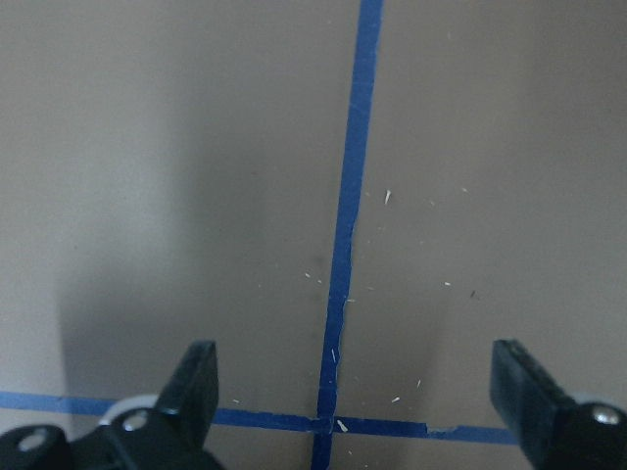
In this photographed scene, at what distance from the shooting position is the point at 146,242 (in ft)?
0.726

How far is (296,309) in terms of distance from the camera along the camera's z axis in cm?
22.9

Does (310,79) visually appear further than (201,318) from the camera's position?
No

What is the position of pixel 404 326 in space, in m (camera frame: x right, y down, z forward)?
(0.042, 0.047, 0.230)

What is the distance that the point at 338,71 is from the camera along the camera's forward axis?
0.201 metres

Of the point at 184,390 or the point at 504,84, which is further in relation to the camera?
the point at 504,84

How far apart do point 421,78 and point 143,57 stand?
0.123 metres

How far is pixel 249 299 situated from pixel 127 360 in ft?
0.239

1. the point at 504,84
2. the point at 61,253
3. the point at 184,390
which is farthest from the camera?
the point at 61,253

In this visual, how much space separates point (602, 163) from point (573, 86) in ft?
0.125

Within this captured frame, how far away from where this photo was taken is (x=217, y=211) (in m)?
0.217

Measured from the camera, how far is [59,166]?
0.213 meters

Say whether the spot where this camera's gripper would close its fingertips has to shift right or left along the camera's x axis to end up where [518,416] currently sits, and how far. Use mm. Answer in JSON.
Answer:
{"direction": "right", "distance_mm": 41}

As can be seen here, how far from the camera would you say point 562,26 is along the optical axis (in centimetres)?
19.6

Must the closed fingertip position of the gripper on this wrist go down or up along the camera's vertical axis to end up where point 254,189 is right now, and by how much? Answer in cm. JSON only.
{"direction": "up", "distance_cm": 5.9}

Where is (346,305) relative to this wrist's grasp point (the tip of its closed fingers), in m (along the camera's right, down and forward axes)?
(0.001, -0.003, 0.069)

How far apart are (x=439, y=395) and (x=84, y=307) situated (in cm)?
18.7

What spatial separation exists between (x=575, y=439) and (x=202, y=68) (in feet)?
0.622

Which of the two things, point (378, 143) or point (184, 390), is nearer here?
point (184, 390)

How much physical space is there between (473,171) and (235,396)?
0.165 m

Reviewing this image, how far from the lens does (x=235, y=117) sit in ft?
0.677

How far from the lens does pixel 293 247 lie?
221 mm

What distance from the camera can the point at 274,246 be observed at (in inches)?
8.70

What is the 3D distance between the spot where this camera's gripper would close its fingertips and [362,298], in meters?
0.069

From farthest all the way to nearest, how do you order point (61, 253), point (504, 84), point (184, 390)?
point (61, 253) > point (504, 84) > point (184, 390)

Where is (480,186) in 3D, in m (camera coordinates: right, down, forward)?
(0.074, -0.022, 0.213)

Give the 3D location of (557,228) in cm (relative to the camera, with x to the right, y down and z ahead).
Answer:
(11.3, -0.2, 21.8)
